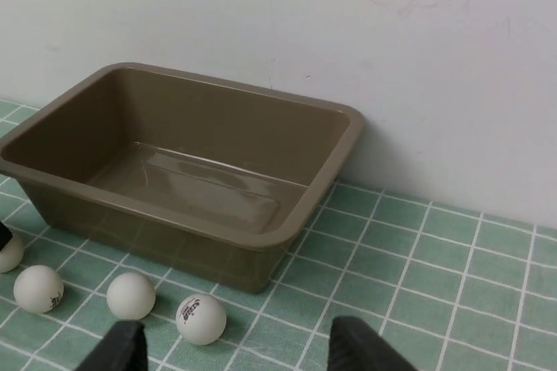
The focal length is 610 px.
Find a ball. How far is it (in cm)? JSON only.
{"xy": [201, 317], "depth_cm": 47.8}
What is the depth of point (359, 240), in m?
0.592
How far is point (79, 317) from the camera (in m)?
0.532
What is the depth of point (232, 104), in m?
0.647
